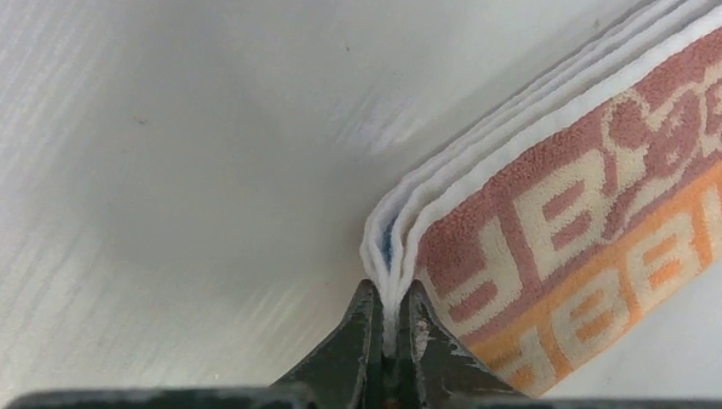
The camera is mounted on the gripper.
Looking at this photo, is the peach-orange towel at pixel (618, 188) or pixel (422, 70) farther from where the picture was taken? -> the peach-orange towel at pixel (618, 188)
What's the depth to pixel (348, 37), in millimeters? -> 122 millimeters
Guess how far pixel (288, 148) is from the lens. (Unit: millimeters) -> 128 millimeters
